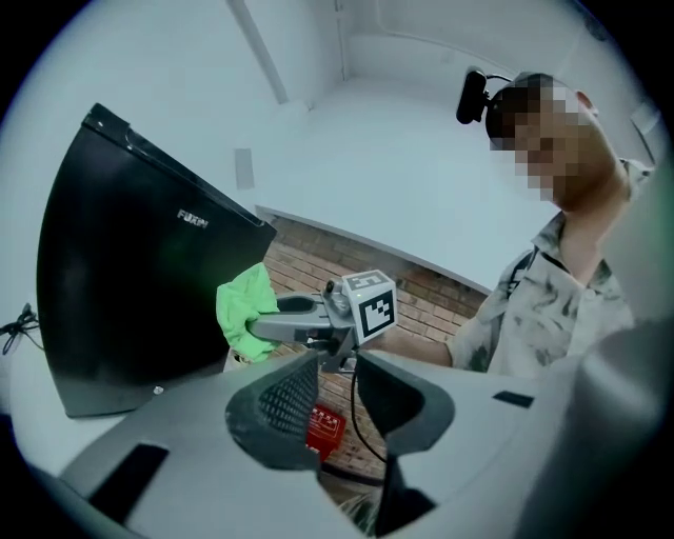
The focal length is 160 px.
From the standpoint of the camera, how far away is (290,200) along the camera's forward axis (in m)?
0.789

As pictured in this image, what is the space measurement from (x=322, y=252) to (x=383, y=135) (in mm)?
796

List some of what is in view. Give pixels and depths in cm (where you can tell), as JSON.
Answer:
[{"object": "red box", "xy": [323, 426]}, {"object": "cloth", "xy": [245, 311], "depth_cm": 15.8}]

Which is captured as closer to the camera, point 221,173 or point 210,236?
point 210,236

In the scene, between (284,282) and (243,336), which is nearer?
(243,336)

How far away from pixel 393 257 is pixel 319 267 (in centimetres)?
39.6

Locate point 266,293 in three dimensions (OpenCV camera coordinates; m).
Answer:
(-0.089, 0.028, 0.190)

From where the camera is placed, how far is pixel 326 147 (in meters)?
0.795

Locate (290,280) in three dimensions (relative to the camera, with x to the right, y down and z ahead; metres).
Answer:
(-0.264, 0.054, 0.869)

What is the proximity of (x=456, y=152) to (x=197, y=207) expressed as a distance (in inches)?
47.59

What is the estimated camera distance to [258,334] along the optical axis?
16.7cm

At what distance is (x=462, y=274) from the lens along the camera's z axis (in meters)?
0.600

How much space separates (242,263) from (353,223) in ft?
1.702

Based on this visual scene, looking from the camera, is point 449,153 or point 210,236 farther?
point 449,153

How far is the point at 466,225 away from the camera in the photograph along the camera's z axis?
62.9cm

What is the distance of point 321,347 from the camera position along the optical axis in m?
0.209

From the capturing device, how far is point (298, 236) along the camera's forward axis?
0.911 meters

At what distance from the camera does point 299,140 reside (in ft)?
2.770
